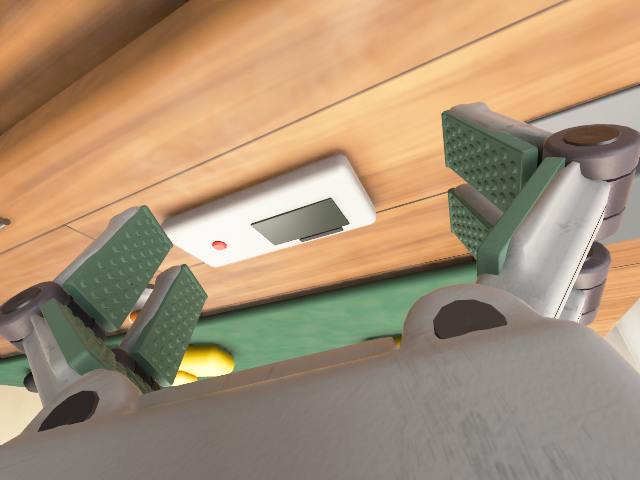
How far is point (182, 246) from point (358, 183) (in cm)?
21.0

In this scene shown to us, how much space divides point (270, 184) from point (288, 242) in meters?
0.082

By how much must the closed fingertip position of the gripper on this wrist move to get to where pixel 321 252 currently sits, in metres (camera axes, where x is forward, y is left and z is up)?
(0.287, -0.007, -0.025)

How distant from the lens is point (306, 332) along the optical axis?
2.042 ft

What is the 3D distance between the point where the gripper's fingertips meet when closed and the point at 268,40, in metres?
0.136

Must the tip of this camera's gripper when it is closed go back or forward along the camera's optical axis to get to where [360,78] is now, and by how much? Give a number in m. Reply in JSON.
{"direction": "forward", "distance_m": 0.089}

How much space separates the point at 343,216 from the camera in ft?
1.006

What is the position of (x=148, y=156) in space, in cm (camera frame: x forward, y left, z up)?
(27.6, 14.9, 7.3)

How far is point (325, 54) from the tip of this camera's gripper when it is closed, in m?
0.134

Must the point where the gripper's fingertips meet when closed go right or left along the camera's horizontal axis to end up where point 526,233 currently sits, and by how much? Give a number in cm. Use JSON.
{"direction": "right", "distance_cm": 3.8}

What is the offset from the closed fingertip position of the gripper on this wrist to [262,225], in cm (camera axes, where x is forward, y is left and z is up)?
(18.9, 5.2, 0.5)

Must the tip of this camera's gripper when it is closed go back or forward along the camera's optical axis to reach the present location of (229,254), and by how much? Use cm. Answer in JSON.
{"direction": "forward", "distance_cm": 24.3}

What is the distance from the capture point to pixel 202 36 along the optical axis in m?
0.198

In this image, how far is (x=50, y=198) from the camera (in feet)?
1.056

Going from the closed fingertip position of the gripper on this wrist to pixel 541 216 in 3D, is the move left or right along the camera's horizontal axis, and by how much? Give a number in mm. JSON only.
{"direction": "right", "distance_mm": 42}

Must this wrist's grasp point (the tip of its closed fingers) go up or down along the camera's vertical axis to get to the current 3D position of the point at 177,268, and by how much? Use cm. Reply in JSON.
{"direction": "down", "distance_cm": 2.1}

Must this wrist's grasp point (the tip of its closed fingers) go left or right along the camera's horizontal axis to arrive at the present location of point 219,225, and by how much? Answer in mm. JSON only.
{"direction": "left", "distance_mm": 97}

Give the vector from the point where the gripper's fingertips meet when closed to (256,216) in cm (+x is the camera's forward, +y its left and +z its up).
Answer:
(18.1, 5.7, 1.4)

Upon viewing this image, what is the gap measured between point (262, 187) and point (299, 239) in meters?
0.075

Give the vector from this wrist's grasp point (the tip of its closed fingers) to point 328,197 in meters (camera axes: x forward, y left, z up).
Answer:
(0.158, -0.013, 0.029)
